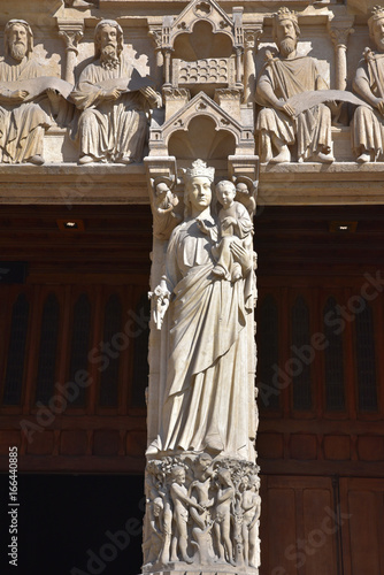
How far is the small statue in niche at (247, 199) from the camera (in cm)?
1570.3
